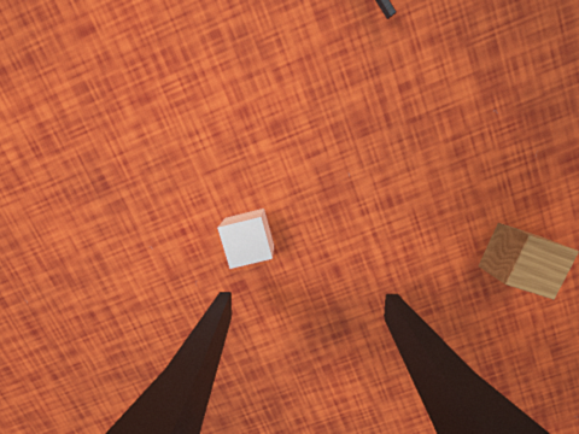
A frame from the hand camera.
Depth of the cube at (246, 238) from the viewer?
The depth is 16.1 centimetres.
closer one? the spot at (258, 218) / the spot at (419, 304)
The spot at (258, 218) is nearer the lens.
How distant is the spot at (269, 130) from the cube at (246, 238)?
Around 5.3 centimetres, point to point.
